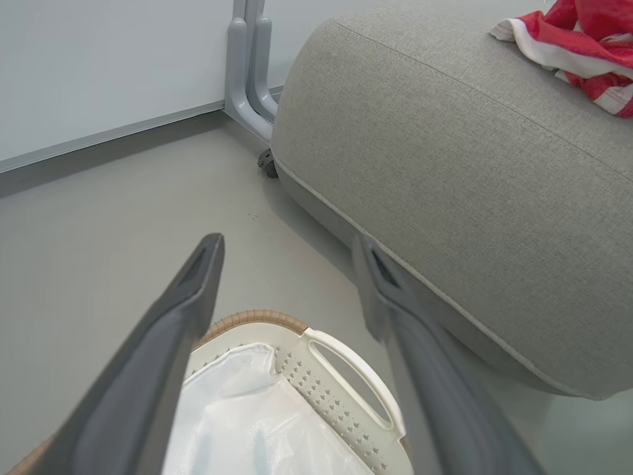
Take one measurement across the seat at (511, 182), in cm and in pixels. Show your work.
True size ≈ 26.0 cm
Opposite edges: (449, 302), (563, 84)
Size in pixels = √((563 - 449)² + (302 - 84)²) = 246 px
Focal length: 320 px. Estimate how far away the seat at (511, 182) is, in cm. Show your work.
Depth = focal length · true size / size in pixels = 320 · 26.0 / 246 = 33.8 cm
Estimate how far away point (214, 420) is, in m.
0.329
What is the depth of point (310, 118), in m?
0.435
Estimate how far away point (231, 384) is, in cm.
33.9
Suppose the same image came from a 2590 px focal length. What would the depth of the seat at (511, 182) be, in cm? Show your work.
Depth = focal length · true size / size in pixels = 2590 · 26.0 / 246 = 273.7 cm
